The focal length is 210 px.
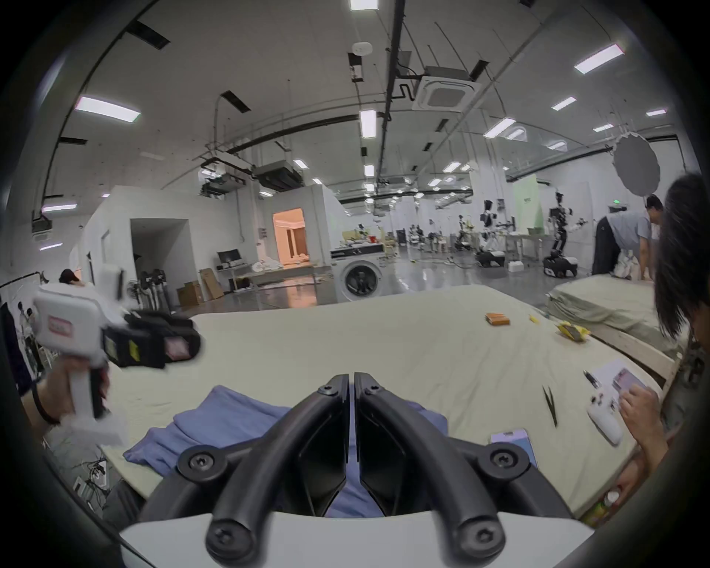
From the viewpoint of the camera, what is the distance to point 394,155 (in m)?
8.390

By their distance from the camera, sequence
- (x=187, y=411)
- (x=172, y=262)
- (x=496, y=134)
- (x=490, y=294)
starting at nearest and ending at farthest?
(x=187, y=411), (x=490, y=294), (x=496, y=134), (x=172, y=262)

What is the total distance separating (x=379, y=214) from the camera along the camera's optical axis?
8.417 metres

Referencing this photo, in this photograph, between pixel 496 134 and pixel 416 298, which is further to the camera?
pixel 496 134

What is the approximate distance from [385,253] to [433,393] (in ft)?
6.329

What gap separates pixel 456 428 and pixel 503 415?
95 millimetres

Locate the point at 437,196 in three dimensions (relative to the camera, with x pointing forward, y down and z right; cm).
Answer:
(805.0, -373.2, 352.7)

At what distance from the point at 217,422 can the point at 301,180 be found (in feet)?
24.970

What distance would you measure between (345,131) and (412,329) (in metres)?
8.471

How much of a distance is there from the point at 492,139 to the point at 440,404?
8.706 meters

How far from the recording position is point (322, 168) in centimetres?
863.2

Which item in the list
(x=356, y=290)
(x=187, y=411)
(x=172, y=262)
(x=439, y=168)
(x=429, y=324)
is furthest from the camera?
(x=439, y=168)

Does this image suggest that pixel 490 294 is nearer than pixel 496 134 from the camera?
Yes

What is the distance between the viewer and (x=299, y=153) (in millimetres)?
7639

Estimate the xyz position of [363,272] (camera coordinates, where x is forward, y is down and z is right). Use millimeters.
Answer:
(2342, -132, 95)

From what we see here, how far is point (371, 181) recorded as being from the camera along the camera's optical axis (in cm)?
825.0

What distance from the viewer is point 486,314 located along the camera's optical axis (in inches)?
27.33

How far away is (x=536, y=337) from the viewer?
0.471 meters

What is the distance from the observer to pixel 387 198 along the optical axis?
27.393ft

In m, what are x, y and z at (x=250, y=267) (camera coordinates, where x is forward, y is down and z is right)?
(6.446, -0.577, -3.477)

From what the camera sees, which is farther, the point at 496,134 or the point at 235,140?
the point at 235,140

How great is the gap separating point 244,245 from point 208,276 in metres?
1.892

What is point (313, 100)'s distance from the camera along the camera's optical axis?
4.497 metres
